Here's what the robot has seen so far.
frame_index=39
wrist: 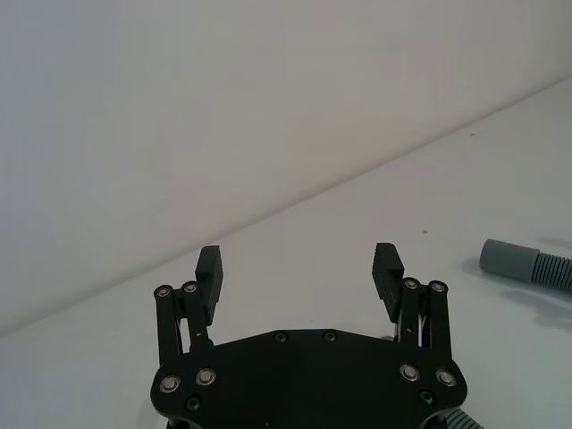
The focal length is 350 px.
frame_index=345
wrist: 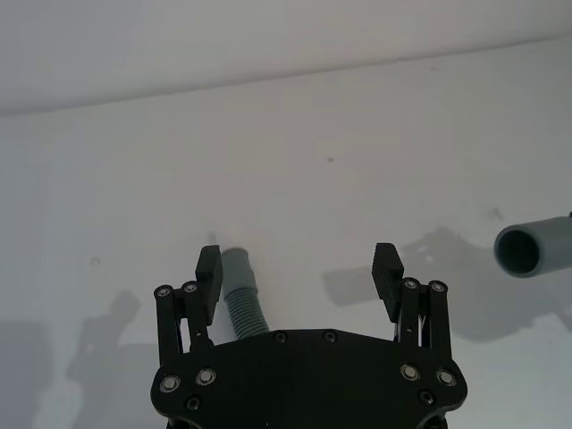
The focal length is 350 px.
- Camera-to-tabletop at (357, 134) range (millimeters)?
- approx. 416 mm
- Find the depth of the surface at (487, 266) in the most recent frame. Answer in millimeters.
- approx. 309 mm
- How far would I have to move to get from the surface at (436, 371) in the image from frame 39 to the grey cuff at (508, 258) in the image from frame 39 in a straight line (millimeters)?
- approx. 205 mm
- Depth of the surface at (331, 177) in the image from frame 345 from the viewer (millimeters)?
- approx. 374 mm
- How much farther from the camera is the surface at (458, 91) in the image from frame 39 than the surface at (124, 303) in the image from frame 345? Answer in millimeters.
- 258 mm
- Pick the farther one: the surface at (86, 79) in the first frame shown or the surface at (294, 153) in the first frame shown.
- the surface at (294, 153) in the first frame shown
